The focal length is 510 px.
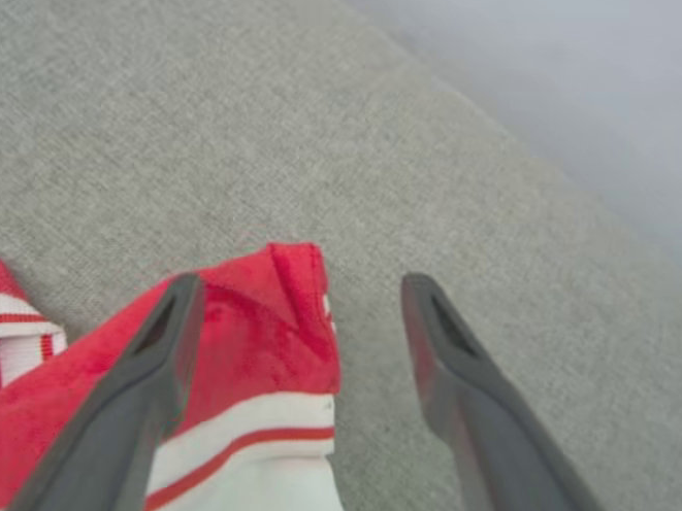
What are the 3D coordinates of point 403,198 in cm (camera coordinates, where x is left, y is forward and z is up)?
(-2.3, 19.2, 2.2)

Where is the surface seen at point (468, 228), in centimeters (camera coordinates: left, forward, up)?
(-4.8, 19.7, 1.1)

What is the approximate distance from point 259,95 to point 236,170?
0.03 metres

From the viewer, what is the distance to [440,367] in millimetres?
83

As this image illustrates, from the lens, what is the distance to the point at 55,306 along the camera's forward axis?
14.2 cm

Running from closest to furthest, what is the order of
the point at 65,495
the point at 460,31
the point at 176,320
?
the point at 65,495, the point at 176,320, the point at 460,31

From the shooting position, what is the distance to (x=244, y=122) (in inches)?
7.13

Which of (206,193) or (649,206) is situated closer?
(206,193)

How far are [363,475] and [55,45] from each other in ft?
0.59

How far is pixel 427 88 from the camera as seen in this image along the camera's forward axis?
0.22m

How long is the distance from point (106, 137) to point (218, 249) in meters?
0.05

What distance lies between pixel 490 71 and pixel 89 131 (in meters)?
0.33

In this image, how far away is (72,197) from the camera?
153 mm

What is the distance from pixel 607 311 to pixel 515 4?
0.24 metres

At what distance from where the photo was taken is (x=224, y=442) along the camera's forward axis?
12.6cm

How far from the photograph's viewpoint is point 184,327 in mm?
91

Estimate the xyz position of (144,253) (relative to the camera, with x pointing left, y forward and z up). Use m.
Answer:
(0.062, 0.155, 0.001)

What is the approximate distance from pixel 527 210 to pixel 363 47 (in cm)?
9.6

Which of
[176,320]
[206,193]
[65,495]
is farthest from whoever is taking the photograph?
[206,193]

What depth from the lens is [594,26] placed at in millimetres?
328

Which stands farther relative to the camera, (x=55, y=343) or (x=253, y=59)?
(x=253, y=59)

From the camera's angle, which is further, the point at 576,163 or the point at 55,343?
the point at 576,163

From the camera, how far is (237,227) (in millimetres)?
167
